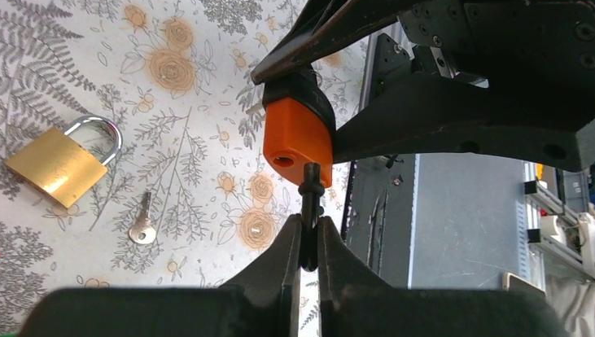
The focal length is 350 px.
(1) Which is the more distant of the surface at x=496, y=260 and the surface at x=553, y=94?
Solution: surface at x=496, y=260
(2) How far does the surface at x=169, y=164 sit from the surface at x=116, y=74? [inches] A rough figure will do. Just the number.
Solution: 3
(3) What's farther from the viewpoint: the surface at x=179, y=265 or the surface at x=247, y=326?
Solution: surface at x=179, y=265
(4) How far is the surface at x=295, y=259 from where the picture was taken? [inches] A rough figure will do. Just the number.
Solution: 4
(5) At what distance from the camera does the surface at x=169, y=164 appear? [inches] A rough figure will do. Just the number.
Solution: 12
(6) Straight-line distance, the surface at x=496, y=260 to the surface at x=179, y=265? [inches] A rough figure will do. Just the number.
Solution: 22
(7) How far does the surface at x=116, y=74 lie from the point of view of this shot? [inches] A rough figure will do. Just the number.
Solution: 12
